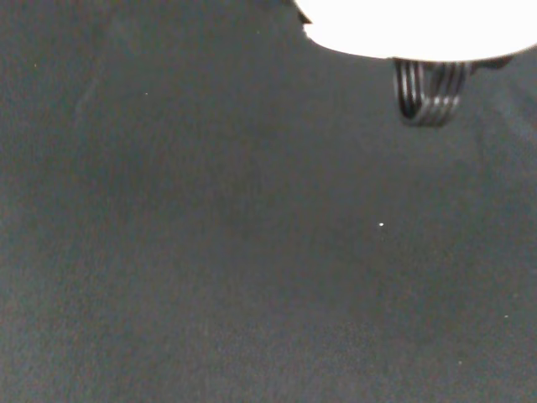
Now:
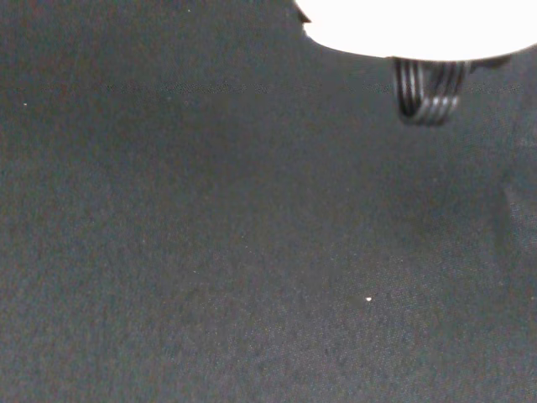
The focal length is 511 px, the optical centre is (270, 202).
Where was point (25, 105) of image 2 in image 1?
[146, 94]
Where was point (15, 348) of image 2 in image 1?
[130, 258]
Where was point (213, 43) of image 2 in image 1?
[273, 52]
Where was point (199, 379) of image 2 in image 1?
[258, 282]
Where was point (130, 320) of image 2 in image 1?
[210, 240]
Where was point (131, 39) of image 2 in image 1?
[218, 50]
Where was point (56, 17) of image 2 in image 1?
[170, 37]
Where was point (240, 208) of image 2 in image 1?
[289, 162]
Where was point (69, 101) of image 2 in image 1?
[175, 91]
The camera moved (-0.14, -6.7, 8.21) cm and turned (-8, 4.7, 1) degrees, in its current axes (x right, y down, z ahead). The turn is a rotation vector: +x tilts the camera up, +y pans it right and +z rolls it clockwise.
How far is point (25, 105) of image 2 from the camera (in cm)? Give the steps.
In image 1: (146, 94)
Lens distortion: small
With the camera's turn undone = (146, 94) rotated by (8, -4.7, -1) degrees = (92, 16)
Shift in y = 16 - 105 = -89 px
Pixels from centre = 16 - 202 = -186 px
Depth = (focal length · move down - pixels from centre · move ahead) / shift = (511 · (-6.7) - (-186) · 8.21) / (-89) = (-3423.7 - (-1527.06)) / (-89) = -1896.64 / (-89) = 21.3 cm
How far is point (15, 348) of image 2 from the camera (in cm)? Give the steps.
In image 1: (130, 258)
Lens distortion: small
With the camera's turn undone = (130, 258) rotated by (8, -4.7, -1) degrees = (85, 190)
Shift in y = 190 - 348 = -158 px
Pixels from centre = 190 - 202 = -12 px
Depth = (focal length · move down - pixels from centre · move ahead) / shift = (511 · (-6.7) - (-12) · 8.21) / (-158) = (-3423.7 - (-98.52)) / (-158) = -3325.18 / (-158) = 21.0 cm
